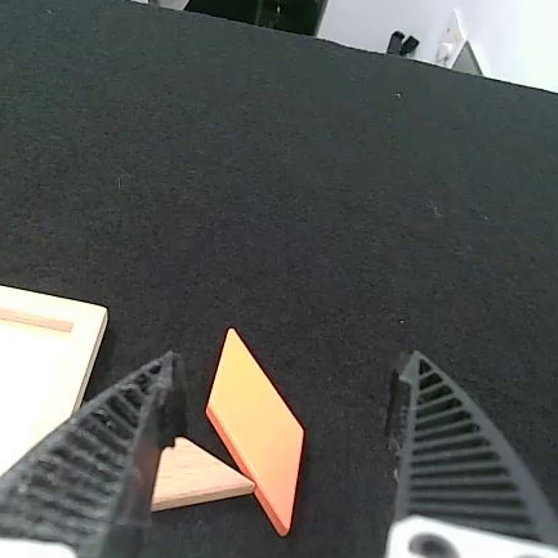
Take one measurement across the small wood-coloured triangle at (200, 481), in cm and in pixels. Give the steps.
True span ~ 1.8 cm
Edge pixels: (193, 444), (204, 502)
Apparent span = sqrt((204 - 193)**2 + (502 - 444)**2) = 59 px
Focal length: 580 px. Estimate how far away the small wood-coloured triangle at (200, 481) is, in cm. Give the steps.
Distance = focal length * true span / apparent span = 580 * 1.8 / 59 = 17.7 cm
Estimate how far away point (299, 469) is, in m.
0.193
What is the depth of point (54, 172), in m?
0.265
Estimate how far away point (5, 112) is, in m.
0.287
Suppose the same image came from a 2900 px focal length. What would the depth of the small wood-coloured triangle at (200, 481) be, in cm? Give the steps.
Distance = focal length * true span / apparent span = 2900 * 1.8 / 59 = 88.5 cm
